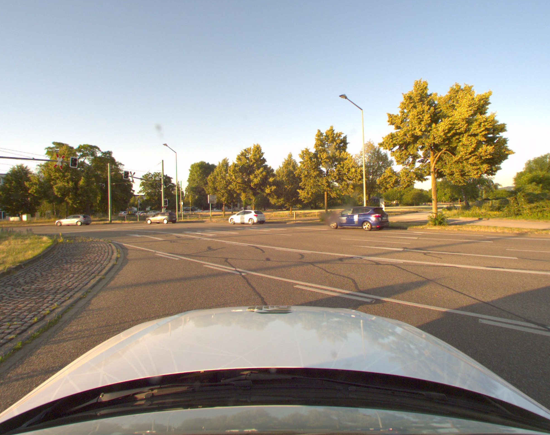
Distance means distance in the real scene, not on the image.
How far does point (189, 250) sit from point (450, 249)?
30.5 ft

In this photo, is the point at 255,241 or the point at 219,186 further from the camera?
the point at 219,186

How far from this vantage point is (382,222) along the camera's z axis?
17025mm

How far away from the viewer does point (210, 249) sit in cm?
1009

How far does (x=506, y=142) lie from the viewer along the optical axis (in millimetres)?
17582

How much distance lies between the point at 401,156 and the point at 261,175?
53.4 feet

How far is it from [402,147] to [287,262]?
18.0 m

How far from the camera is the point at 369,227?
57.4 feet

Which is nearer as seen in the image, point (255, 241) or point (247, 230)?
point (255, 241)

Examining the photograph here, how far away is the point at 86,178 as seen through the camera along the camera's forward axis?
40097mm

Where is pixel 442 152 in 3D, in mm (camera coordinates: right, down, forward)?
(12740, -4875, 20759)

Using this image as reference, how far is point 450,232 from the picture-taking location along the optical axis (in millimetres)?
16625

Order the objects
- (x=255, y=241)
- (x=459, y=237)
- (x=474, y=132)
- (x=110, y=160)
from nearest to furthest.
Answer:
(x=255, y=241) → (x=459, y=237) → (x=474, y=132) → (x=110, y=160)

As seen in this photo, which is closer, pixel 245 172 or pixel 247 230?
pixel 247 230

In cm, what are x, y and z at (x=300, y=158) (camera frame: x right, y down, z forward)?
(238, -552, 2553)

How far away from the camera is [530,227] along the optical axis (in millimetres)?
17077

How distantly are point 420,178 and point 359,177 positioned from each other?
16.6 ft

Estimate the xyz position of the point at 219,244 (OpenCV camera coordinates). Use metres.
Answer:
(-2.38, 1.13, 11.45)

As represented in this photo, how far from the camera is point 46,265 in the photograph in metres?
6.88

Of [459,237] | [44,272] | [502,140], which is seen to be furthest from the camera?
[502,140]

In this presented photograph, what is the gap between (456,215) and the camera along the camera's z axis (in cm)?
2607

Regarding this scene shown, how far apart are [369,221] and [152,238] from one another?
13.1m

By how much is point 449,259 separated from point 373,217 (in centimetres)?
951
